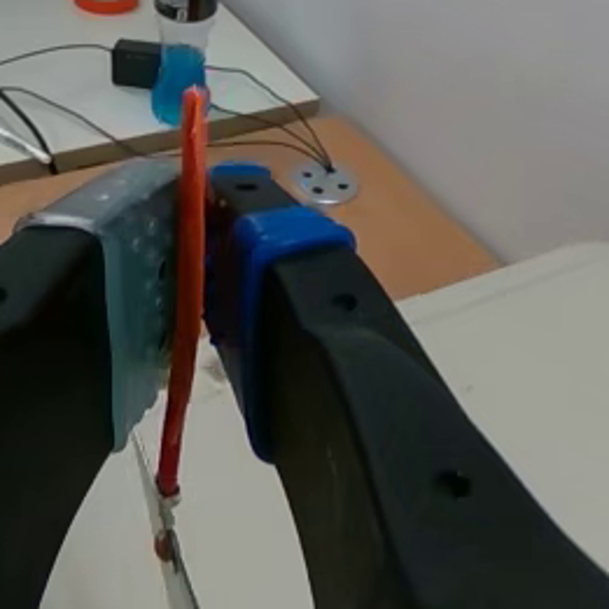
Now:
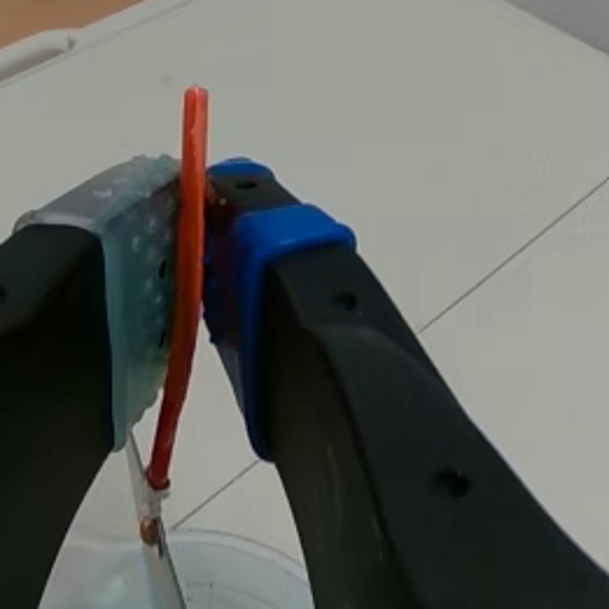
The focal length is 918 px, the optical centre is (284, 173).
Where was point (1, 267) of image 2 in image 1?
on the gripper
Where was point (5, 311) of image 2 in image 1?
on the gripper
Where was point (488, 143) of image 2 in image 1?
out of view
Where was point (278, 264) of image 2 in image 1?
on the gripper
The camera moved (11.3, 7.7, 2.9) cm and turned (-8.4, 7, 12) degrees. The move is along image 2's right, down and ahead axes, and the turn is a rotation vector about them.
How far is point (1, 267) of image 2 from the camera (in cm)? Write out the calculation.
Match in image 1: it moves with the camera, so can't triangulate
Depth by eye ~ 9.3 cm
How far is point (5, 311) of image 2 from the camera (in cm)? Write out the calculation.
Match in image 1: it moves with the camera, so can't triangulate
Depth by eye ~ 8.5 cm
